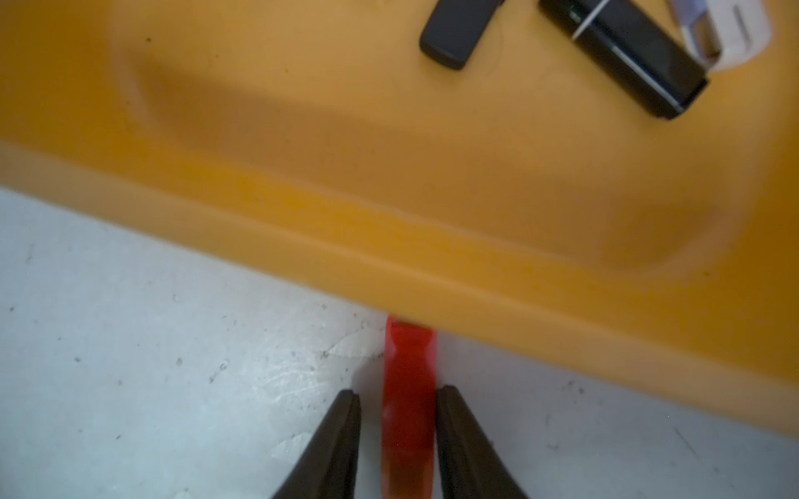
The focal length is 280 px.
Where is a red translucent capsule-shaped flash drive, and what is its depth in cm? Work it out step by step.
Location: (409, 378)
Endpoints: (382, 407), (435, 409)
Size in the image = √((435 - 382)² + (409 - 407)²) = 53 px
Physical size ≈ 1.6 cm
Depth = focal length · physical size / size in the image = 280 · 1.6 / 53 = 8.5 cm
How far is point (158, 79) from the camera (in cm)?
10.0
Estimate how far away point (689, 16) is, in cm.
9.0
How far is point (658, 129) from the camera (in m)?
0.09
